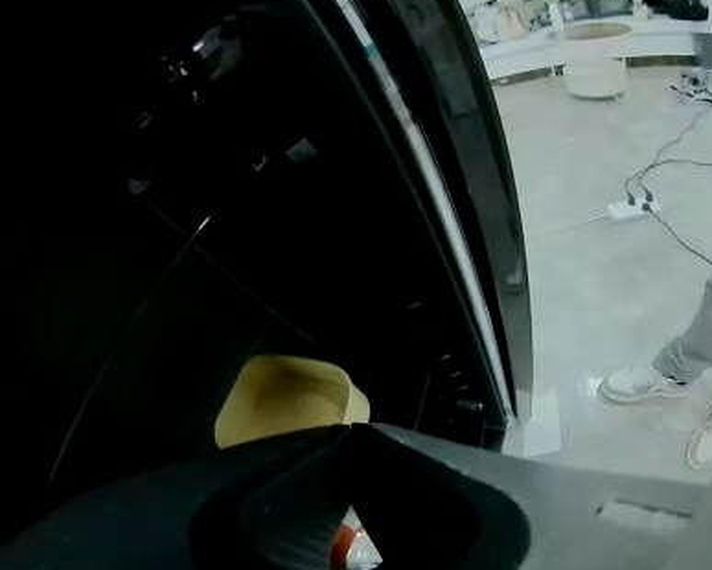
Estimate the distance from the camera to the point at (x=552, y=61). Roughly is fine.
Answer: approximately 1675 mm
dist the point at (x=574, y=438) to the point at (x=563, y=364)? Roughly is fine.
Answer: approximately 226 mm
Depth-wise, which is further back, the point at (x=602, y=146) or the point at (x=597, y=274)?
Answer: the point at (x=602, y=146)
Quick one: depth of the point at (x=574, y=438)? Roughly is fine.
Answer: approximately 595 mm
what depth is the point at (x=563, y=364) at
Roughly is fine.
Answer: approximately 731 mm
Camera-to-point at (x=556, y=238) range? Roughly is fine.
Answer: approximately 995 mm
How far off is the point at (x=563, y=379) from whoever took this picture? Roughly is fine.
Answer: approximately 706 mm
